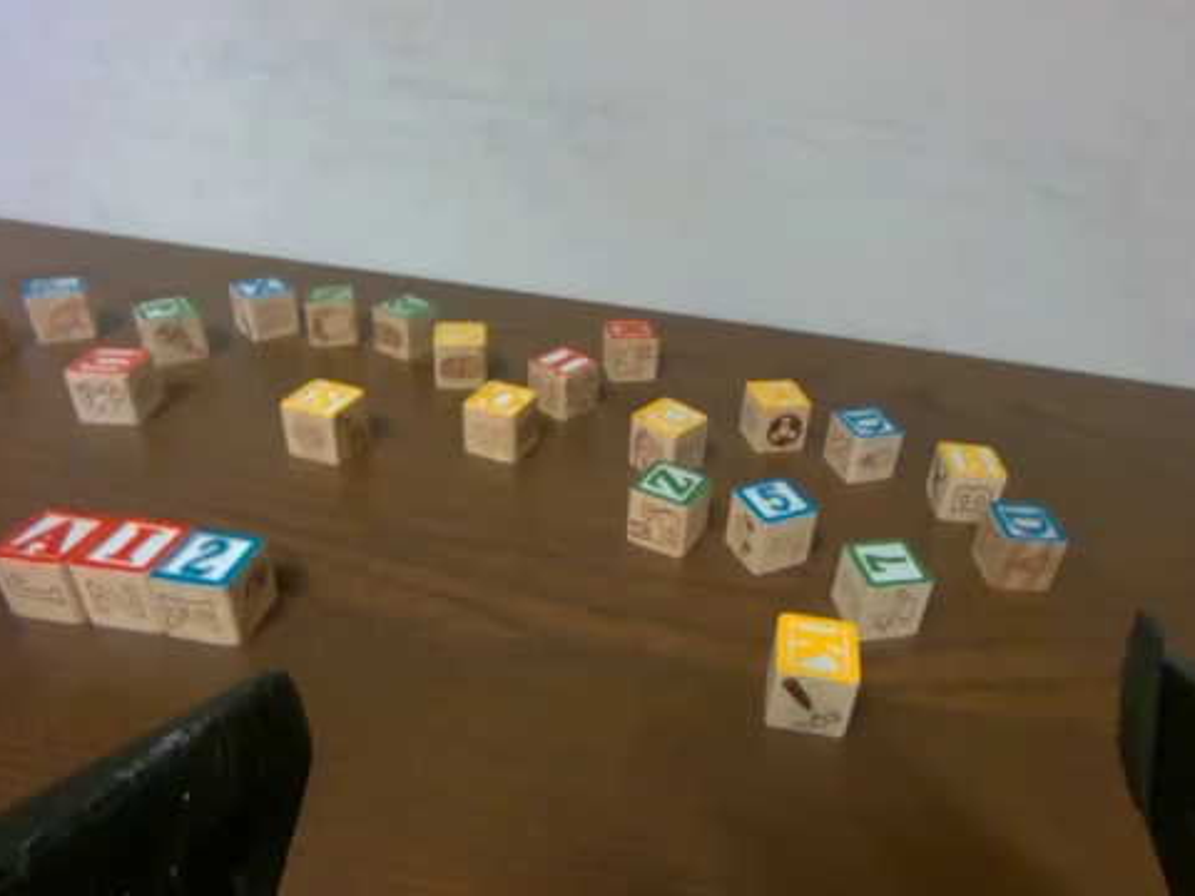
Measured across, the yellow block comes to 0.03 m.
